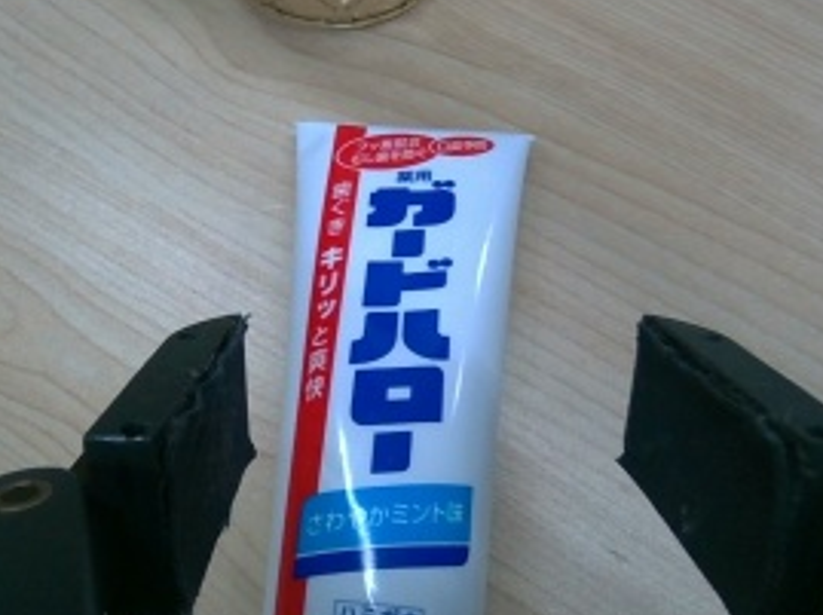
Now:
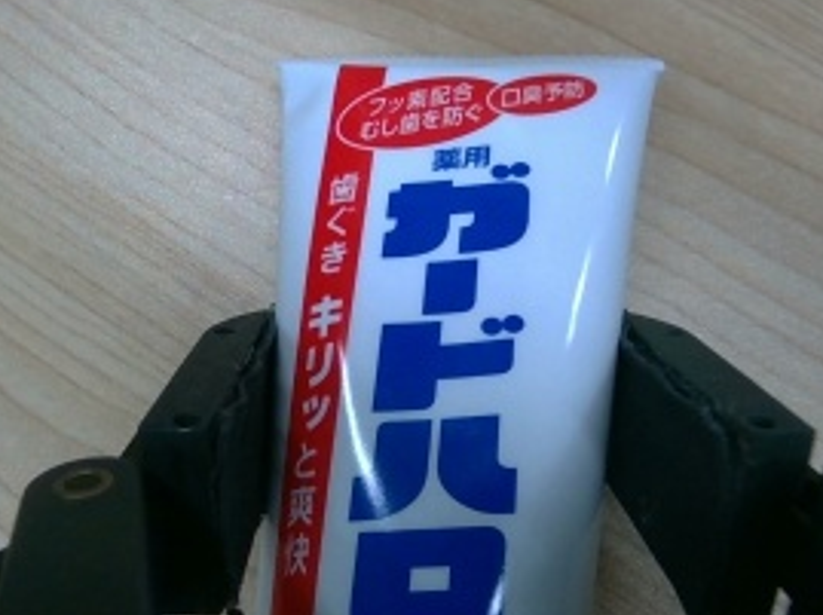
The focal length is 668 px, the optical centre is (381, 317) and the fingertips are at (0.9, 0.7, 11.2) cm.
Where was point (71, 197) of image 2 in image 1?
[141, 213]
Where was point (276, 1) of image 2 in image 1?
[281, 94]
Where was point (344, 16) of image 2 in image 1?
[325, 104]
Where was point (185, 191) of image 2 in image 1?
[221, 210]
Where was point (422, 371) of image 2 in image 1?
[393, 285]
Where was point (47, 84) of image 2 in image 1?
[124, 143]
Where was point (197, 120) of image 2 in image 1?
[229, 167]
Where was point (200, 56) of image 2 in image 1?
[230, 127]
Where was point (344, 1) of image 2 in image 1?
[325, 95]
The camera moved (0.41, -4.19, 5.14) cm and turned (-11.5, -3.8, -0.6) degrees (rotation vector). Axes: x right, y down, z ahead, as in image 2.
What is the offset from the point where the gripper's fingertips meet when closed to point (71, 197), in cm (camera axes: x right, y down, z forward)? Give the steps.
Match in image 1: (141, 213)
Lens distortion: small
Without the rotation = (141, 213) rotated by (11.5, 3.8, 0.6) degrees = (181, 71)
Parallax in y = 71 - 197 = -126 px
Pixels from centre = 71 - 317 = -246 px
Depth = (focal length * move down - pixels from centre * move ahead) / parallax = (668 * (-4.19) - (-246) * 5.14) / (-126) = (-2798.92 - (-1264.44)) / (-126) = -1534.48 / (-126) = 12.2 cm
Right of the camera = (x - centre x) * depth / focal length = (71 - 381) * 12.2 / 668 = -5.7 cm
Down from the camera = (y - centre y) * depth / focal length = (197 - 317) * 12.2 / 668 = -2.2 cm
From the fingertips = (right, down, depth) - fingertips = (-5.7, -2.2, 12.2) - (0.9, 0.7, 11.2) = (-6.6, -2.9, 1.0) cm
Would closing now pinch that exact spot? no
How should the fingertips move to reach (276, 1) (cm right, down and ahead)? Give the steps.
Match in image 1: (281, 94)
Lens distortion: small
Without the rotation = (281, 94) rotated by (11.5, 3.8, 0.6) degrees = (322, -66)
Parallax in y = -66 - 1 = -67 px
Pixels from centre = -66 - 317 = -383 px
Depth = (focal length * move down - pixels from centre * move ahead) / parallax = (668 * (-4.19) - (-383) * 5.14) / (-67) = (-2798.92 - (-1968.62)) / (-67) = -830.3 / (-67) = 12.4 cm
Right of the camera = (x - centre x) * depth / focal length = (276 - 381) * 12.4 / 668 = -1.9 cm
Down from the camera = (y - centre y) * depth / focal length = (1 - 317) * 12.4 / 668 = -5.9 cm
From the fingertips = (right, down, depth) - fingertips = (-1.9, -5.9, 12.4) - (0.9, 0.7, 11.2) = (-2.8, -6.6, 1.2) cm
Would closing now pinch that exact spot? no
